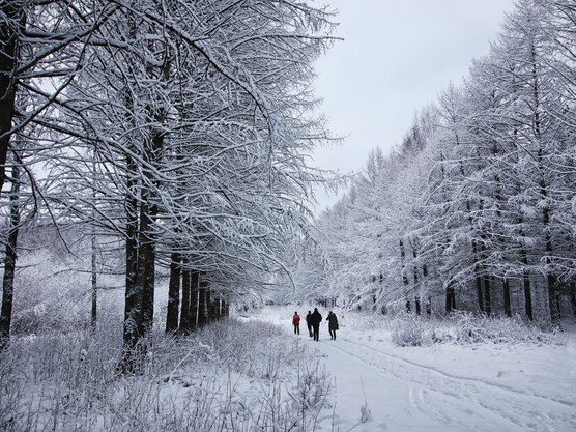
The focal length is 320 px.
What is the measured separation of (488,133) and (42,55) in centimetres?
1429

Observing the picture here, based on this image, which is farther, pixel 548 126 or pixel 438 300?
pixel 438 300

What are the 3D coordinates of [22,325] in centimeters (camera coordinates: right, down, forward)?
(-1182, 488, 1420)

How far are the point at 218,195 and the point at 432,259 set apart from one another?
629 inches

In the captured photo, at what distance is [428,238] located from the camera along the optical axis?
1656 cm

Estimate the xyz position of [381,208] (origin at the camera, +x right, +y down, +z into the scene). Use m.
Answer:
(6.33, -0.49, 21.85)

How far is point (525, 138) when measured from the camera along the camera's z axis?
1256 cm

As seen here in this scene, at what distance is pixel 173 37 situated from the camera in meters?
3.34

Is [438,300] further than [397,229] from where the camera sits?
Yes

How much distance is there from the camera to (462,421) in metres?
4.03

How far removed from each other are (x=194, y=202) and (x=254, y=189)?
1209 mm

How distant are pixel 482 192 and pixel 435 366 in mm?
10725

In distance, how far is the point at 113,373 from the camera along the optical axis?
14.0ft

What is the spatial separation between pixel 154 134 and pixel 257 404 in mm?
4463

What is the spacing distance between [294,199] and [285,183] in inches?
18.7

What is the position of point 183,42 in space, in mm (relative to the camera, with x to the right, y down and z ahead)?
(-875, -1452, 2694)

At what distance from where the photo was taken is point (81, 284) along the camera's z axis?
58.5 feet

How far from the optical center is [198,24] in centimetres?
241

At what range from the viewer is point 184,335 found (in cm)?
916

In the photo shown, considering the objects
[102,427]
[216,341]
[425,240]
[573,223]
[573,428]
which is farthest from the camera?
[425,240]

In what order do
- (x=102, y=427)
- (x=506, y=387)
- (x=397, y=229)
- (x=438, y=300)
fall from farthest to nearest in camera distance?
1. (x=438, y=300)
2. (x=397, y=229)
3. (x=506, y=387)
4. (x=102, y=427)

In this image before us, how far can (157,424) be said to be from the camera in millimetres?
3122

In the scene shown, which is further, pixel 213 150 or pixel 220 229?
pixel 213 150
